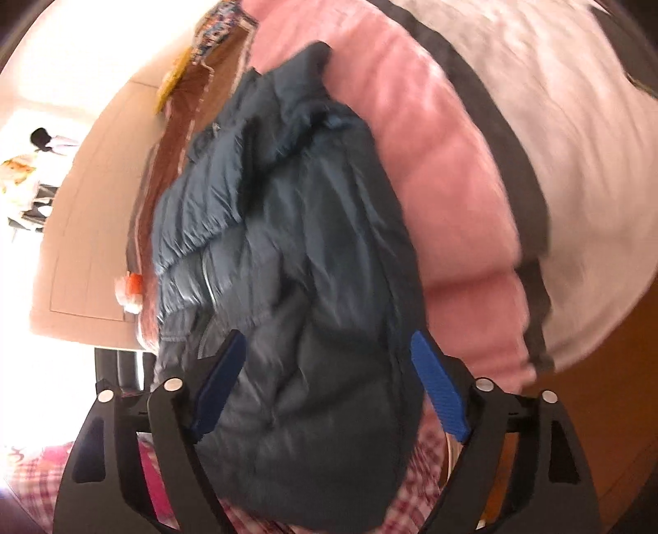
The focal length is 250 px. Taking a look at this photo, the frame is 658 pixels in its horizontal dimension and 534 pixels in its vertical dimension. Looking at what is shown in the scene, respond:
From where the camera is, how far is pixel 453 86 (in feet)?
0.457

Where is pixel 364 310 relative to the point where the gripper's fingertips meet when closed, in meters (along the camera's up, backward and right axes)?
(0.013, -0.014, 0.019)

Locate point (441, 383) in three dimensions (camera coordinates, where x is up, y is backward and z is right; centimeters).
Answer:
(-4.2, -8.0, 4.1)

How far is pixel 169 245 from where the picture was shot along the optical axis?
349 mm

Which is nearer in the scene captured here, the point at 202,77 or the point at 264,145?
the point at 264,145

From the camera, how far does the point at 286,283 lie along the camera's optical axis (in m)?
0.193

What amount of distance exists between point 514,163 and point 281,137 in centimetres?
20.4

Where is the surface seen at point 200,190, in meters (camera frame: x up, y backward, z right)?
(0.102, -0.285, -0.165)

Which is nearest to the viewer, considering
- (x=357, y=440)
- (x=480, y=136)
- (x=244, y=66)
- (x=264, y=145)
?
(x=357, y=440)

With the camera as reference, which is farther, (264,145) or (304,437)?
(264,145)

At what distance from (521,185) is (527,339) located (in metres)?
0.106

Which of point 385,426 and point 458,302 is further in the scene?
point 458,302

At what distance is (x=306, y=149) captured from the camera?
0.710 ft

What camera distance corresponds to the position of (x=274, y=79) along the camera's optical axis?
266mm

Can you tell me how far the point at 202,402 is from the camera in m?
0.065

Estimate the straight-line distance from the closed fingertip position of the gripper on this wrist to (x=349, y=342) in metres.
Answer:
0.016

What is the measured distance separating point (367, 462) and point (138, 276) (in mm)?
876

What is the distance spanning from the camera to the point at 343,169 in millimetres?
176

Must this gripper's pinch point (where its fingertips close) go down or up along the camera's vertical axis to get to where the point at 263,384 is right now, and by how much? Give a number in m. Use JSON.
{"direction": "down", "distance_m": 0.037}

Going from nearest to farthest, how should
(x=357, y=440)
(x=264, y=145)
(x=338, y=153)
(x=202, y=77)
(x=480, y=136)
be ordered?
1. (x=357, y=440)
2. (x=480, y=136)
3. (x=338, y=153)
4. (x=264, y=145)
5. (x=202, y=77)

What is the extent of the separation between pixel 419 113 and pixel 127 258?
1.088 m

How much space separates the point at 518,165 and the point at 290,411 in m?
0.207

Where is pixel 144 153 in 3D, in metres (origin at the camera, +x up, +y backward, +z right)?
(0.618, -0.967, -0.974)

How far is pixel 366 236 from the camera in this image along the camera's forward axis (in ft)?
0.520

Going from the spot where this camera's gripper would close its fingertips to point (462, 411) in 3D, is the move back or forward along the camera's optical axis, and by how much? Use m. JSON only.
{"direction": "back", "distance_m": 0.066}

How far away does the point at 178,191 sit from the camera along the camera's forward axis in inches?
13.49

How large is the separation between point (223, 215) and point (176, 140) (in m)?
0.806
